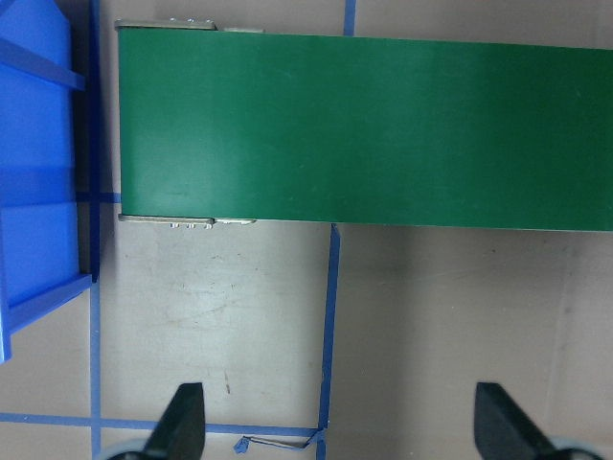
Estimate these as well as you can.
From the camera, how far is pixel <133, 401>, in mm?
466

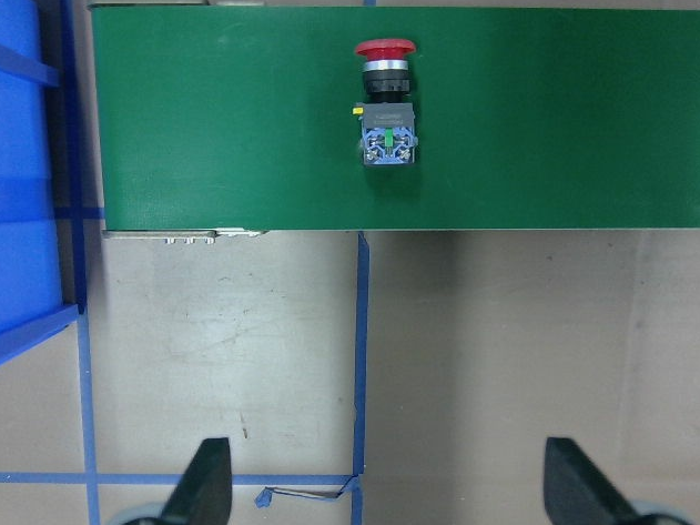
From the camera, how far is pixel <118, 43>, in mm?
344

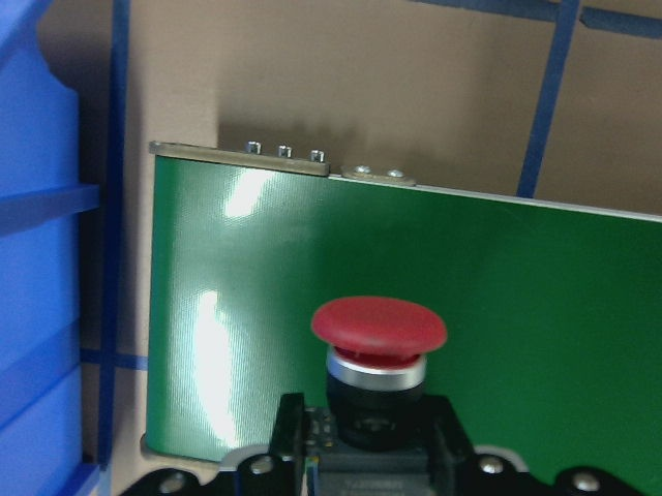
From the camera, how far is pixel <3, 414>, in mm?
236

